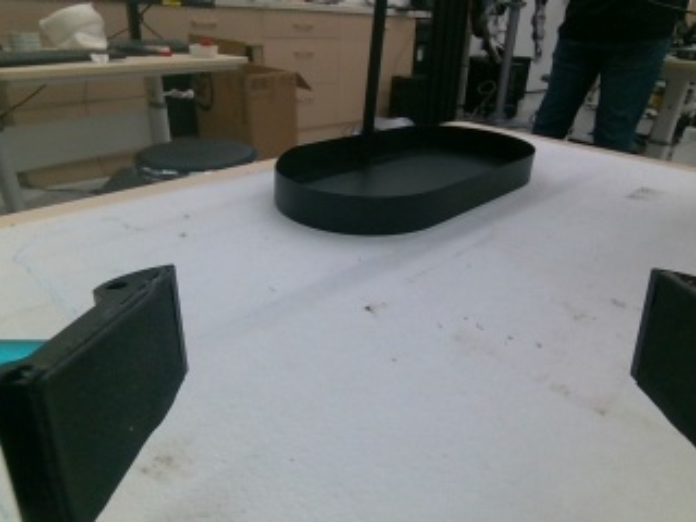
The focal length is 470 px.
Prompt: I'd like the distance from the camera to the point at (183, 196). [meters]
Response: 0.40 m

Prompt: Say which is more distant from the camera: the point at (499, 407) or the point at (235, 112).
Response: the point at (235, 112)

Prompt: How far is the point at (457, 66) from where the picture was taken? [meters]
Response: 2.07 m

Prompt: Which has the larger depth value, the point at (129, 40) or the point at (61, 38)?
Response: the point at (129, 40)

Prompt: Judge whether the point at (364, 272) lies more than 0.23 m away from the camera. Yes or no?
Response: yes

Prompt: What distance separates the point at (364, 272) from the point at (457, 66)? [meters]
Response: 2.04 m

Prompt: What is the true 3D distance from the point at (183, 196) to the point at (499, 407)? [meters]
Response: 0.31 m

